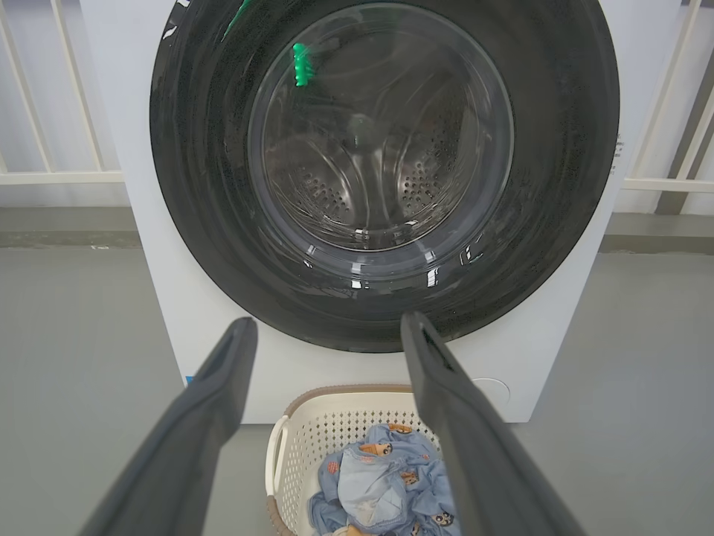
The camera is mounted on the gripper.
Prompt: From where this photo was taken, how far away is the spot at pixel <425, 191>?
Response: Looks like 47.0 centimeters.

Prompt: Depth estimate for the white washing machine seen at <125, 90>, please.
Response: 35.1 centimeters.

Prompt: nearer the camera? the spot at pixel <105, 224> or the cream basket seen at <296, 439>
Response: The cream basket seen at <296, 439>, by the look of it.

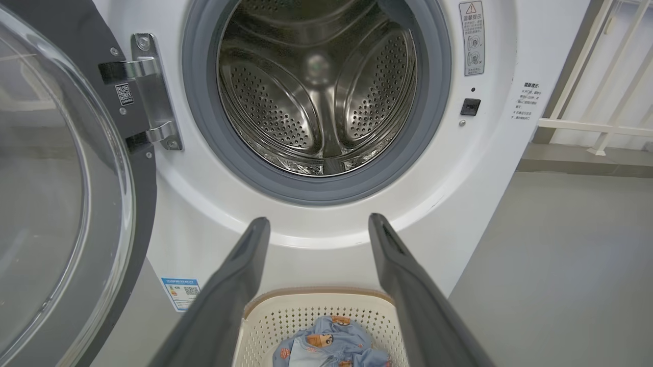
Prompt: From where this photo was taken, how far away is the basket seen at <317, 295>?
Response: Looks like 44.6 centimeters.

Prompt: Depth estimate for the metal hinge seen at <153, 97>, please.
Response: 27.6 centimeters.

Prompt: nearer the camera? the spot at pixel <423, 106> or the spot at pixel <126, 168>
Response: The spot at pixel <126, 168>, by the look of it.

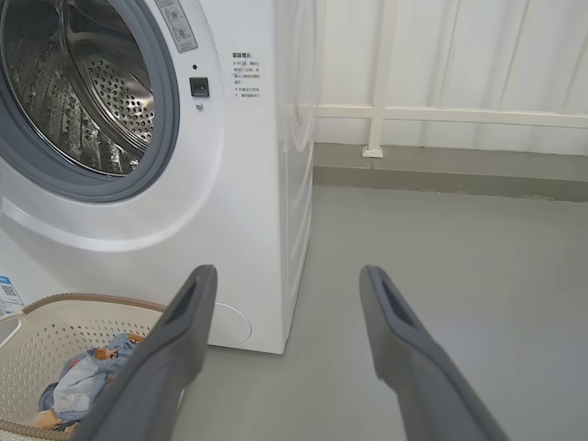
Prompt: From where this photo was taken, how far away is the basket seen at <20, 365>?
Response: Looks like 52.3 centimeters.

Prompt: Depth estimate for the white railing seen at <504, 119>, please.
Response: 112.3 centimeters.

Prompt: nearer the camera? the spot at pixel <558, 287> or the spot at pixel <503, 182>
Response: The spot at pixel <558, 287>, by the look of it.

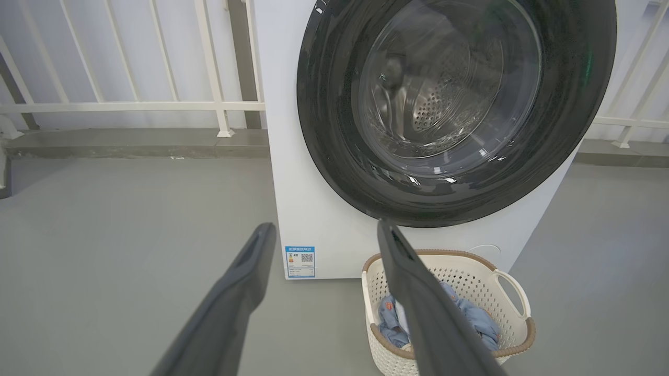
Prompt: From where this photo was taken, how far away is the spot at pixel <462, 115>?
Response: Looks like 46.8 centimeters.

Prompt: Depth estimate for the door seen at <339, 157>, please.
Response: 42.6 centimeters.

Prompt: nearer the camera? the spot at pixel <72, 49> or the spot at pixel <473, 152>
Response: The spot at pixel <473, 152>, by the look of it.

